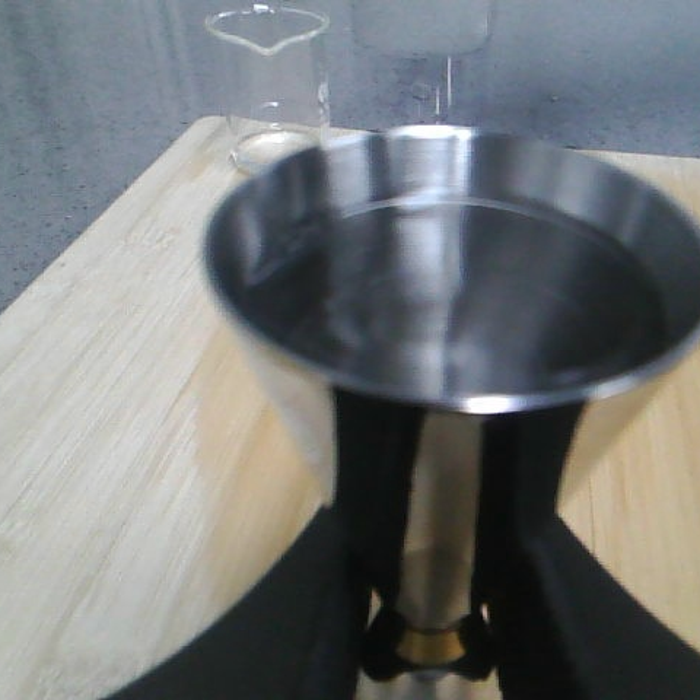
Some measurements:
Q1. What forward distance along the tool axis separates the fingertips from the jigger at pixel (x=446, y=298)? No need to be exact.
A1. That'd be 1 cm.

